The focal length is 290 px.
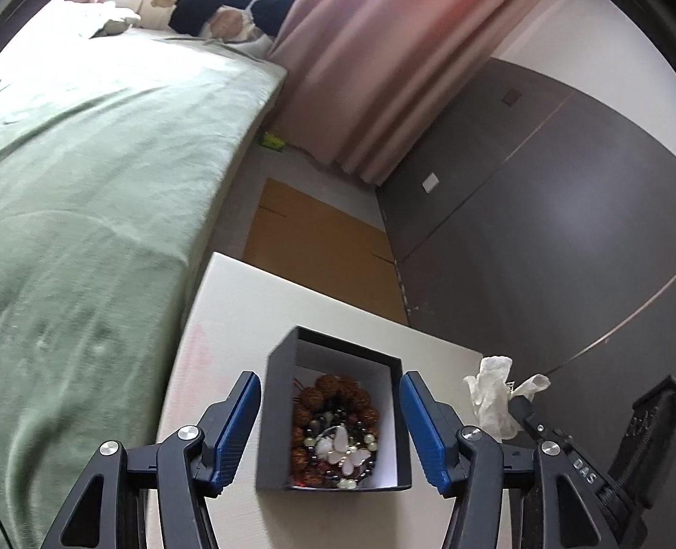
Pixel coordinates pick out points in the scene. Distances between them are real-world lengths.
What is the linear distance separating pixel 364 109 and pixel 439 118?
440 mm

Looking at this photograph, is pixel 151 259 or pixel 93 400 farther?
pixel 151 259

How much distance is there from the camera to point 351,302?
102.5 centimetres

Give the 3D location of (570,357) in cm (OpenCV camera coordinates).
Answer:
(59.1, 18.9, 52.8)

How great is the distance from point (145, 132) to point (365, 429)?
1.619ft

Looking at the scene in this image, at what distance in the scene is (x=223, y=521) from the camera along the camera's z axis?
13.0cm

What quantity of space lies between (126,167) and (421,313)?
3.429 ft

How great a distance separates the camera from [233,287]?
10.36 inches

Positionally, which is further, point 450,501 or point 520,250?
point 520,250

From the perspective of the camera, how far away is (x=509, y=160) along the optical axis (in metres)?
0.90

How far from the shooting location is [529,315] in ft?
2.24

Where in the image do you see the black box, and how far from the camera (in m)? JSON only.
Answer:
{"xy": [334, 412], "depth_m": 0.211}

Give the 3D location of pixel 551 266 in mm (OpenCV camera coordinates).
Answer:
(614, -39, 664)

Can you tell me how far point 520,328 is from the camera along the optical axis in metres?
0.70

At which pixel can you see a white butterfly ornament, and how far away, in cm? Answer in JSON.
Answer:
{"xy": [343, 451], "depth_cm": 18.5}

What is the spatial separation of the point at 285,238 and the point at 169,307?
2.783ft

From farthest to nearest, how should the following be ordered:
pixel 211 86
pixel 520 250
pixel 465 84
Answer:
pixel 465 84, pixel 520 250, pixel 211 86

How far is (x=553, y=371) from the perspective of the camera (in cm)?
55.6

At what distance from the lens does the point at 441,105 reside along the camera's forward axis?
1.32 metres
